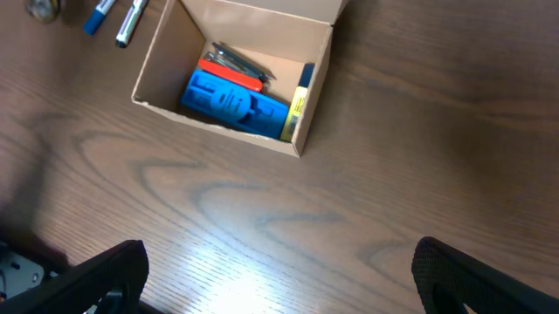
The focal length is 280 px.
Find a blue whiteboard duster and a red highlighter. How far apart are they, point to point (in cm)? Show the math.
Blue whiteboard duster: at (214, 96), depth ≈ 37.5 cm
Red highlighter: at (238, 78), depth ≈ 37.9 cm
Offset in the image plane ≈ 4.0 cm
Depth offset = 37.9 − 37.5 = 0.4 cm
Straight-line distance = √(offset in the image plane² + depth offset²) = √(4.0² + 0.4²) = 4.0 cm
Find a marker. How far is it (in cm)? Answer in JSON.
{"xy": [96, 18], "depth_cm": 43.9}
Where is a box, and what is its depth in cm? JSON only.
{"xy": [276, 30], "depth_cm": 33.8}
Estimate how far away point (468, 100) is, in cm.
36.2
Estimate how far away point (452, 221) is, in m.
0.344
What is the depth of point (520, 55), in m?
0.362
